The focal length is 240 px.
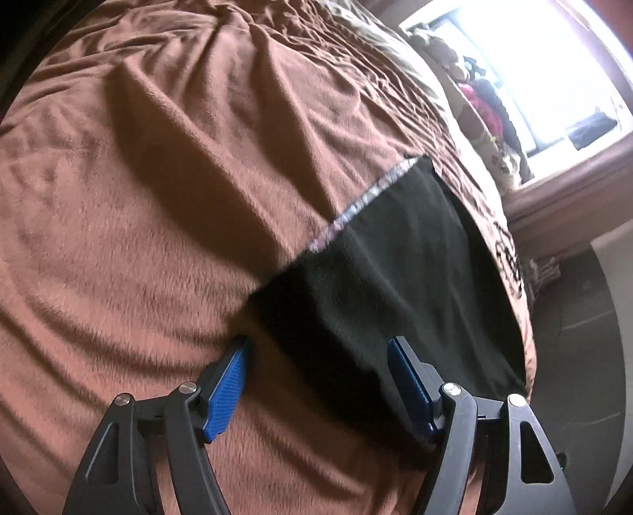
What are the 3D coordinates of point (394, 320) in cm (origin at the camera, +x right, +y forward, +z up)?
(5.2, 15.9, -3.2)

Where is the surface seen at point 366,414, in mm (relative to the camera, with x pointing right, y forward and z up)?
(30, 129, -87)

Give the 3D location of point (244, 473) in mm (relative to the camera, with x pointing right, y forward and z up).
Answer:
(-34, 80, -92)

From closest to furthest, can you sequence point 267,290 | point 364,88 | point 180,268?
point 180,268, point 267,290, point 364,88

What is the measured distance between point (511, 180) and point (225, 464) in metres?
1.704

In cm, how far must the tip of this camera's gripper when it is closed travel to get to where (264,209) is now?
7.7

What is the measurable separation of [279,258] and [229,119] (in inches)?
4.25

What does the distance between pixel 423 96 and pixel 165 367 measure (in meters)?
0.730

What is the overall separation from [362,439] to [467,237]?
11.06 inches

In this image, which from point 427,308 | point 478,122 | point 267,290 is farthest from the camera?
point 478,122

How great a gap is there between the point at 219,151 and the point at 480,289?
32.3 cm

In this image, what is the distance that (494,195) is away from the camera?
0.818 meters

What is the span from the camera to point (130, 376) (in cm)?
6.8

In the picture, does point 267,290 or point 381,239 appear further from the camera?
point 381,239

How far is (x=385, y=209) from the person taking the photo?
0.198 m

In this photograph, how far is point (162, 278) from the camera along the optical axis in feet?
0.291

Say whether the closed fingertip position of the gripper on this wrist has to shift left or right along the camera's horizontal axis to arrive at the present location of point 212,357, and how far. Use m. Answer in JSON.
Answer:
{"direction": "left", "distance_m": 0.045}

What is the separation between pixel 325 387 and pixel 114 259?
0.403ft

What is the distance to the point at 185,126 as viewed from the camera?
102mm

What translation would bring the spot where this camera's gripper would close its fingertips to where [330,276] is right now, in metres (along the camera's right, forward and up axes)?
(0.007, 0.003, 0.033)

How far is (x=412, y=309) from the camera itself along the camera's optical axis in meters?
0.178

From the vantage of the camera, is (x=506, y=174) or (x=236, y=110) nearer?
(x=236, y=110)

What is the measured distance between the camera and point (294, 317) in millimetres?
122

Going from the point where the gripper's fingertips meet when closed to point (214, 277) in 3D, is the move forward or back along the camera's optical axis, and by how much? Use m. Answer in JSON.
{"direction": "back", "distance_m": 0.026}

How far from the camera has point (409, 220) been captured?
211 millimetres

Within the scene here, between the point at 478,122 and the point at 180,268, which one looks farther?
the point at 478,122

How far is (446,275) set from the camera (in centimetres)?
22.5
